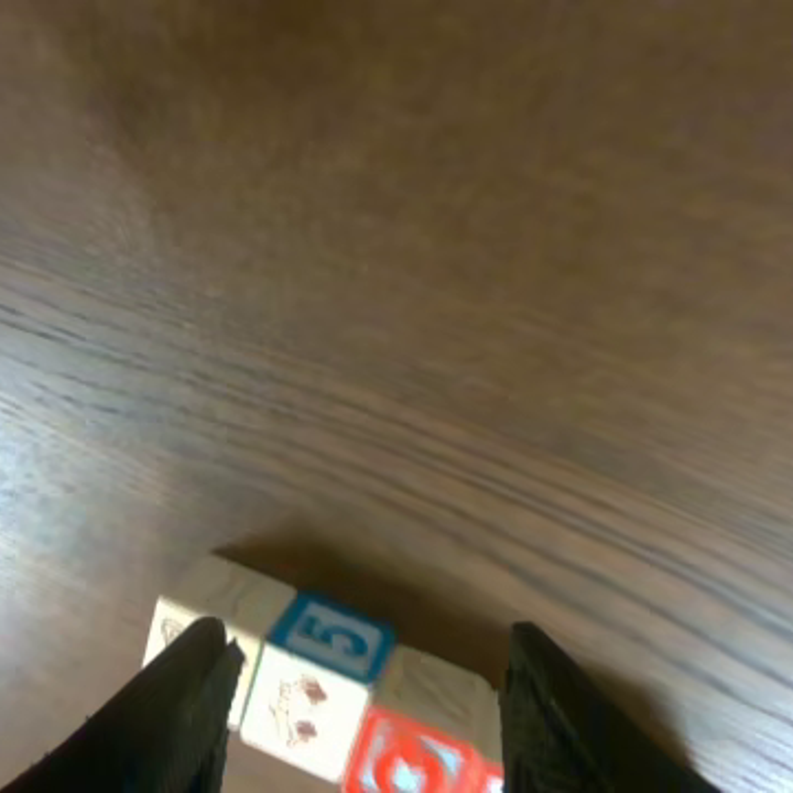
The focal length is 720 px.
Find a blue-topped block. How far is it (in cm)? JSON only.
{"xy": [320, 631], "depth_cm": 19.6}
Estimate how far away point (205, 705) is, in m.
0.081
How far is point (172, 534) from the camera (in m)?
0.220
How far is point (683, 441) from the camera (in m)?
0.177
